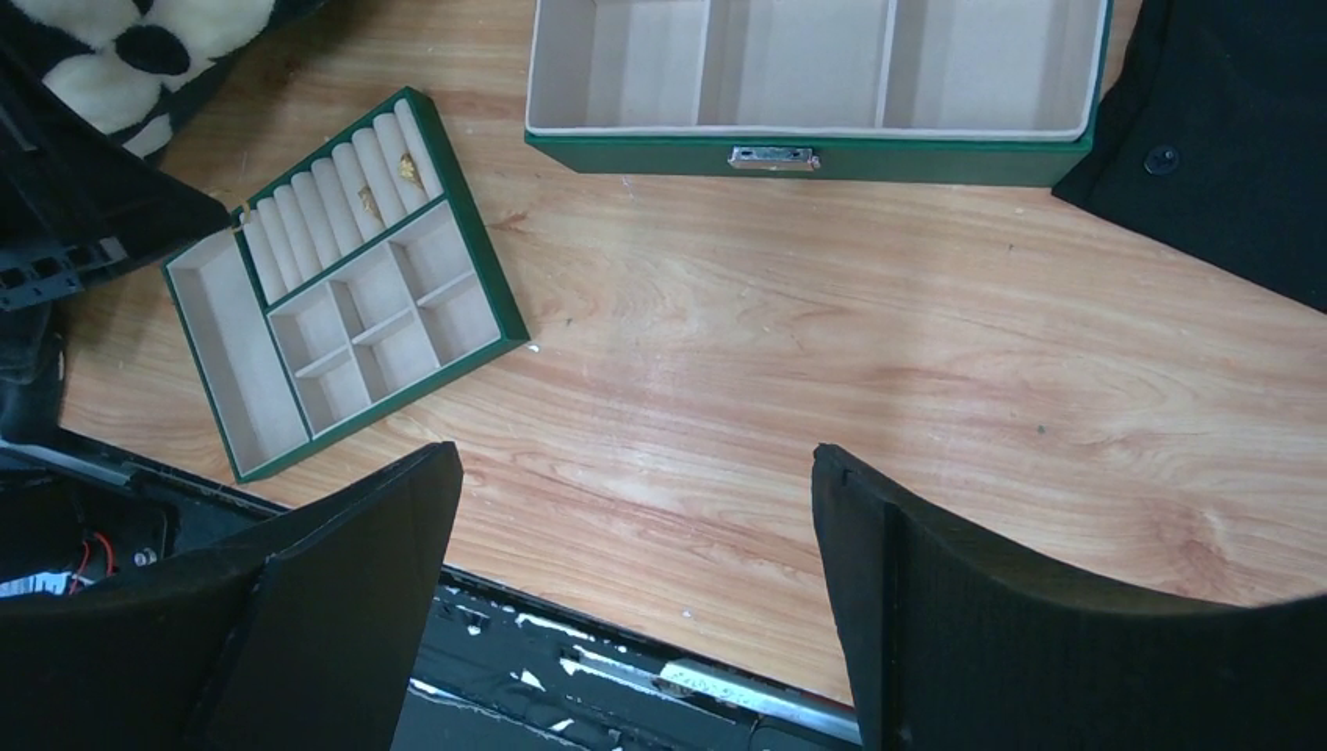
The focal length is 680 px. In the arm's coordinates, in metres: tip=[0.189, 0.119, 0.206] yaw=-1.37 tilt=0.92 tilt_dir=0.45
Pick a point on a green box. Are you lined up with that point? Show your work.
Green box: at (938, 152)
Spot straight below the gripper: (768, 414)
Offset right in the picture ~ 0.074 m
Offset up in the picture ~ 0.105 m
Picture right, in the arm's axes = (cos(yaw), sin(yaw)) = (cos(-1.37), sin(-1.37)) = (0.199, -0.980)
Picture up, in the arm's axes = (-sin(yaw), cos(yaw)) = (0.980, 0.199)
Move = offset right * picture right + offset up * picture up = 0.074 * (0.199, -0.980) + 0.105 * (0.980, 0.199) = (0.118, -0.052) m
New position = tip + move = (0.189, 0.119) + (0.118, -0.052) = (0.307, 0.067) m
Length of the move = sqrt(0.118**2 + (-0.052)**2) = 0.129 m
Lined up (within 0.02 m)? 0.129 >= 0.02, so no
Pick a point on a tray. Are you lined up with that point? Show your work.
Tray: at (210, 376)
Spot straight below the gripper: (768, 414)
Offset right in the picture ~ -0.354 m
Offset up in the picture ~ 0.020 m
Picture right, in the arm's axes = (cos(yaw), sin(yaw)) = (cos(-1.37), sin(-1.37)) = (0.199, -0.980)
Picture up, in the arm's axes = (-sin(yaw), cos(yaw)) = (0.980, 0.199)
Move = offset right * picture right + offset up * picture up = -0.354 * (0.199, -0.980) + 0.020 * (0.980, 0.199) = (-0.051, 0.351) m
New position = tip + move = (0.189, 0.119) + (-0.051, 0.351) = (0.138, 0.470) m
Length of the move = sqrt((-0.051)**2 + 0.351**2) = 0.355 m
Lined up (within 0.02 m)? 0.355 >= 0.02, so no
